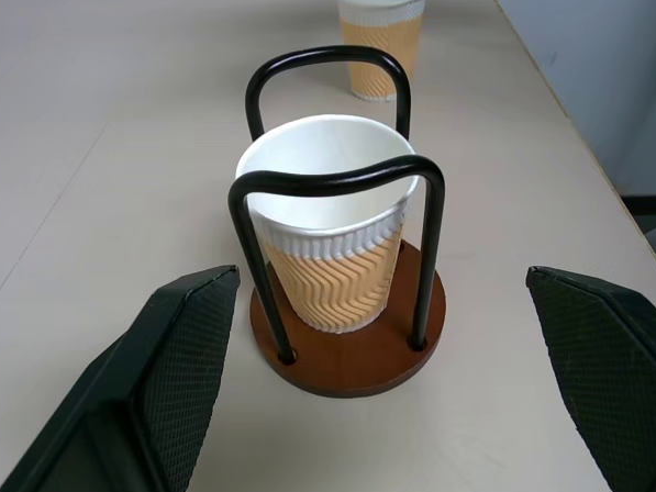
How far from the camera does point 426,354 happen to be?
7.99 inches

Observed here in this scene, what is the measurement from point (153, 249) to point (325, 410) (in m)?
0.153

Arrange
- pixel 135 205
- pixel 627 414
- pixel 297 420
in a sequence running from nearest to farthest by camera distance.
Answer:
pixel 627 414
pixel 297 420
pixel 135 205

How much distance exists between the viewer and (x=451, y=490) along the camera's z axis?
0.174 metres

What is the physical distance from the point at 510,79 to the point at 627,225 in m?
0.178

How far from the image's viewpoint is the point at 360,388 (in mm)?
195

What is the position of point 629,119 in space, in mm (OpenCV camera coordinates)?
(650, -275, 903)

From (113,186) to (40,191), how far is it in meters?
0.059

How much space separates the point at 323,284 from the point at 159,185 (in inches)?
7.76

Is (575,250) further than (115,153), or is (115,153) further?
(115,153)

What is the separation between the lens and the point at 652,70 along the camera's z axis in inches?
32.83

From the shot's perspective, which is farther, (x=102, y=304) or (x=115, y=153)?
(x=115, y=153)

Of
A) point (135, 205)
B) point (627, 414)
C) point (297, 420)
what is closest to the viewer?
point (627, 414)

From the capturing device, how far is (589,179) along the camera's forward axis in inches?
11.28

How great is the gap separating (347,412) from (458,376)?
56 mm

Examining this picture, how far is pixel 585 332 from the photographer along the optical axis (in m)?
0.079

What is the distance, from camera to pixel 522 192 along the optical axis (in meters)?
0.284

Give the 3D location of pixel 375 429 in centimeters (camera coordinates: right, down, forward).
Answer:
(2.1, 8.3, 19.2)

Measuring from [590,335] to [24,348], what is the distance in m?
0.272

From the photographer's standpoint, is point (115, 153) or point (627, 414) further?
point (115, 153)

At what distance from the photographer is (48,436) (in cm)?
5.5

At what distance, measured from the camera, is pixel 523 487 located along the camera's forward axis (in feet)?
0.565

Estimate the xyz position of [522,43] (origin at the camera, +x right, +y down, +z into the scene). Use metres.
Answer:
(0.191, -0.199, 0.414)
